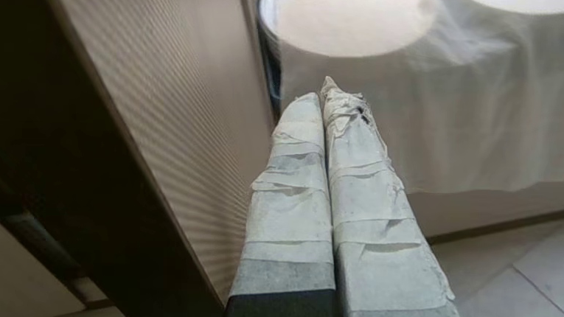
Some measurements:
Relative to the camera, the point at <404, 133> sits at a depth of 0.69 metres.
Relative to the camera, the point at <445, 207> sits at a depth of 0.86 metres.
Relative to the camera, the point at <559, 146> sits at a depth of 0.74 metres.
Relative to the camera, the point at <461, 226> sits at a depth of 0.93 metres.
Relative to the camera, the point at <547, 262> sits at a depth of 0.92 metres.
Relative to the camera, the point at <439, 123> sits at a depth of 0.68 metres.
